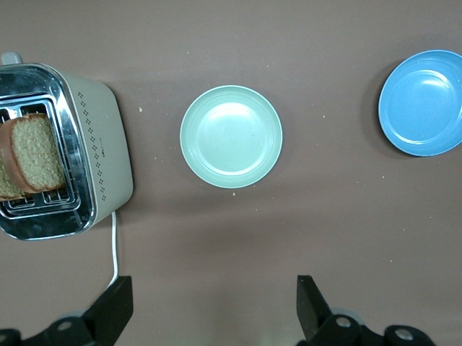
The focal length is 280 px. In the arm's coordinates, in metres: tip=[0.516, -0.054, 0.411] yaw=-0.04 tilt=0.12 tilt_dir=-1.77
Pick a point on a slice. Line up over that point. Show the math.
Slice: pixel (27, 147)
Spot straight below the gripper: (232, 165)
Error right in the picture ≈ -0.265 m
Error up in the picture ≈ 0.061 m
Picture right, in the arm's axes = (cos(yaw), sin(yaw)) = (cos(-0.04), sin(-0.04)) = (0.999, -0.040)
Picture up, in the arm's axes = (-sin(yaw), cos(yaw)) = (0.040, 0.999)
Move = error right · picture right + error up · picture up = -0.265 · (0.999, -0.040) + 0.061 · (0.040, 0.999) = (-0.262, 0.072) m
Goal = tip + move = (0.516, -0.054) + (-0.262, 0.072) = (0.254, 0.018) m
Distance to move = √((-0.262)² + 0.072²) = 0.272 m
Lined up before the move (within 0.02 m)? 0.272 ≥ 0.02, so no
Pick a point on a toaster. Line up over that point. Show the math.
Toaster: pixel (81, 108)
Spot straight below the gripper: (232, 165)
Error right in the picture ≈ -0.215 m
Error up in the picture ≈ 0.112 m
Picture right, in the arm's axes = (cos(yaw), sin(yaw)) = (cos(-0.04), sin(-0.04)) = (0.999, -0.040)
Picture up, in the arm's axes = (-sin(yaw), cos(yaw)) = (0.040, 0.999)
Move = error right · picture right + error up · picture up = -0.215 · (0.999, -0.040) + 0.112 · (0.040, 0.999) = (-0.210, 0.120) m
Goal = tip + move = (0.516, -0.054) + (-0.210, 0.120) = (0.306, 0.066) m
Distance to move = √((-0.210)² + 0.120²) = 0.242 m
Lined up before the move (within 0.02 m)? 0.242 ≥ 0.02, so no
